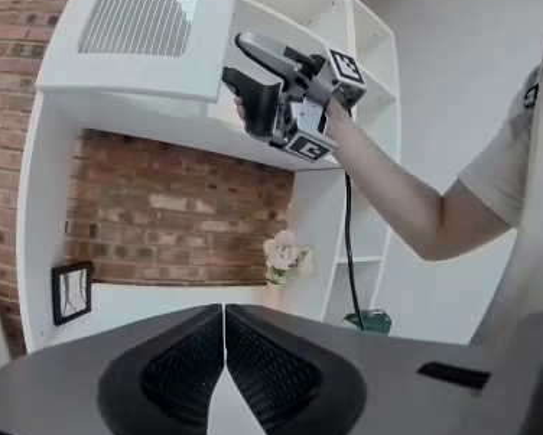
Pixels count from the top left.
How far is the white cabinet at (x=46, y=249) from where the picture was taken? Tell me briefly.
Close to 30.0 centimeters.
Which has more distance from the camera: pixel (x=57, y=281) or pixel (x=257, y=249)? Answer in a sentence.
Pixel (x=257, y=249) is deeper.
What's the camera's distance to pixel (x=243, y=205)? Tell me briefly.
About 76.1 centimeters.
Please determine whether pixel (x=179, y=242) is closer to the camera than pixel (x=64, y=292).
no
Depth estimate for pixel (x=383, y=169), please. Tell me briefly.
Close to 29.3 centimeters.
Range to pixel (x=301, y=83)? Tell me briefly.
Estimated at 25.2 centimeters.
